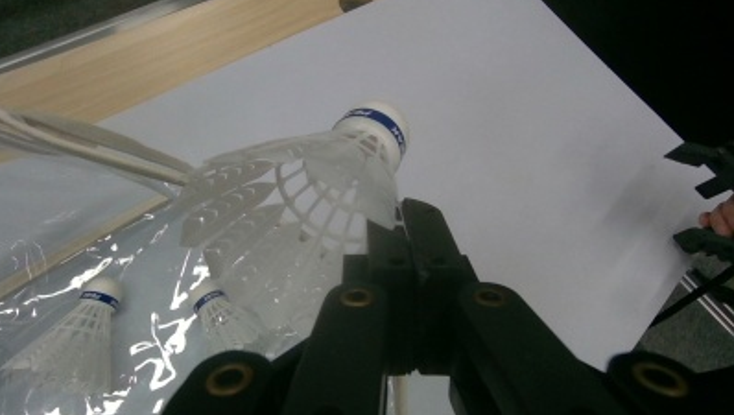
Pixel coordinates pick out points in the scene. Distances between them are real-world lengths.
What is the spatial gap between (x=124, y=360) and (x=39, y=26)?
4.006ft

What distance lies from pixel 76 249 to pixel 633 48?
0.748 m

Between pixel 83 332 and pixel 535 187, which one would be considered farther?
pixel 535 187

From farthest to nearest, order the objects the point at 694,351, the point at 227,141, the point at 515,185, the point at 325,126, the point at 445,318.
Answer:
the point at 694,351 > the point at 515,185 > the point at 325,126 > the point at 227,141 > the point at 445,318

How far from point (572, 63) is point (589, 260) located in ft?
0.924

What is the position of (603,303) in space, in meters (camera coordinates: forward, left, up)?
(0.433, -0.256, -0.104)

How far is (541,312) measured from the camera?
1.346ft

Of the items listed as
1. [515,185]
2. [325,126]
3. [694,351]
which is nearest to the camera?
[325,126]

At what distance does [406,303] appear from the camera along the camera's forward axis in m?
0.082

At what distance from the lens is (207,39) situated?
0.441 metres

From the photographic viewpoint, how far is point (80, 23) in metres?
1.114

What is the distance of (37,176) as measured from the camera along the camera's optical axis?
0.330 meters

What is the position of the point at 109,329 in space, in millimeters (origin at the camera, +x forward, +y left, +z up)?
(291, 191, -90)

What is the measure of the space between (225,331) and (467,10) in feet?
1.613

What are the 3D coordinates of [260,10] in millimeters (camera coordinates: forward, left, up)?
(476, 127, 237)

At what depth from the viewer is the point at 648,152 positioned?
1.740ft

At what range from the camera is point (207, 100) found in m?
0.393

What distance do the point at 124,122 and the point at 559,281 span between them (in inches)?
18.20

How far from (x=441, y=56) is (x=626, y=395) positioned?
0.494 meters

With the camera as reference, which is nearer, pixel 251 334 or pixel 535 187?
pixel 251 334

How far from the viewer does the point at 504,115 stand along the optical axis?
48.8cm

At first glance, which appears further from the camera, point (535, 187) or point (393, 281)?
point (535, 187)

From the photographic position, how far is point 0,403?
0.904 ft
